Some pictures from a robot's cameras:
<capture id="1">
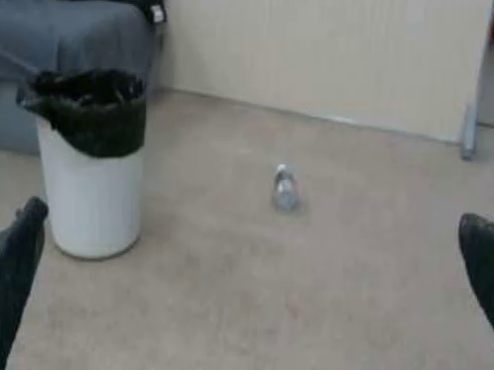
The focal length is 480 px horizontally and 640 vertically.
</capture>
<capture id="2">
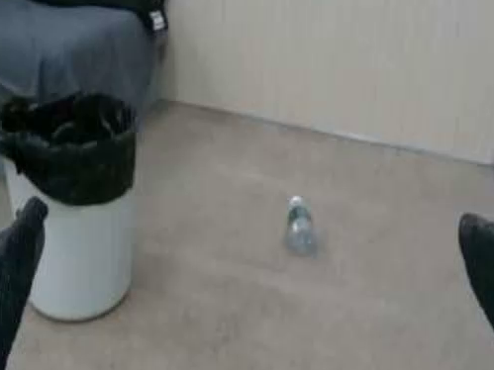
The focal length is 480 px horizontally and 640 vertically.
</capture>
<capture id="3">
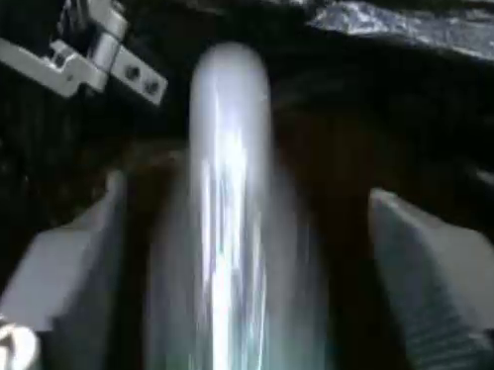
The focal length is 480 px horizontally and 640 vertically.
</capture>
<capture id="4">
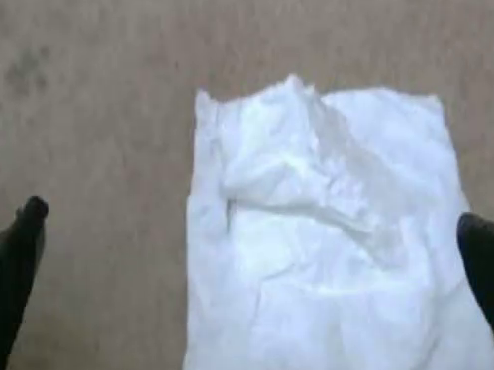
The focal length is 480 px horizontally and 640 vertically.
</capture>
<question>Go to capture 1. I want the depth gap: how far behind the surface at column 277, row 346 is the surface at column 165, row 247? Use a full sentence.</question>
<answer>The extra depth of the surface at column 165, row 247 over the surface at column 277, row 346 is 0.23 m.</answer>
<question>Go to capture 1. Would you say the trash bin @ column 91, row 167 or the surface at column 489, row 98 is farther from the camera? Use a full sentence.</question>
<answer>Between the trash bin @ column 91, row 167 and the surface at column 489, row 98, the more distant from the lens is the surface at column 489, row 98.</answer>
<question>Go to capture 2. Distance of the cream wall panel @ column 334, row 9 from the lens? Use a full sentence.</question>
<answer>Seen from the camera, the cream wall panel @ column 334, row 9 lies at a depth of 1.66 m.</answer>
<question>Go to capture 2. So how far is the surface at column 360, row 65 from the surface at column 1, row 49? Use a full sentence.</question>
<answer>The distance separating the surface at column 360, row 65 and the surface at column 1, row 49 is roughly 1.10 m.</answer>
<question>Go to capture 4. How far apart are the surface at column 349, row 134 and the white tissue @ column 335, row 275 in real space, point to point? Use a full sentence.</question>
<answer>Going straight from the surface at column 349, row 134 to the white tissue @ column 335, row 275 covers 0.05 m.</answer>
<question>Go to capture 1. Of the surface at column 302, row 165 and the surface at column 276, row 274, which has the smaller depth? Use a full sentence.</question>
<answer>Weighing the surface at column 302, row 165 against the surface at column 276, row 274 for camera distance, the nearer is the surface at column 276, row 274.</answer>
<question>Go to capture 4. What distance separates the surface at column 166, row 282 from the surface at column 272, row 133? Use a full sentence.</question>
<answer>Measured point to point, the surface at column 166, row 282 and the surface at column 272, row 133 are 0.06 m apart.</answer>
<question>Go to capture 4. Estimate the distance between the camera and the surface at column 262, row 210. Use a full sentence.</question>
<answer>Relative to the camera, the surface at column 262, row 210 sits at a depth of 0.19 m.</answer>
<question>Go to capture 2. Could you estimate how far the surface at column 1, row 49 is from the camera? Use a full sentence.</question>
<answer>The distance between the lens and the surface at column 1, row 49 is 1.16 m.</answer>
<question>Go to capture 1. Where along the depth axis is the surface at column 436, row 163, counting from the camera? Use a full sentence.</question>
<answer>The range from the camera to the surface at column 436, row 163 is 1.63 m.</answer>
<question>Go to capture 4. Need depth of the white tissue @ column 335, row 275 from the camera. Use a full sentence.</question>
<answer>In camera coordinates, the white tissue @ column 335, row 275 has a depth of 0.18 m.</answer>
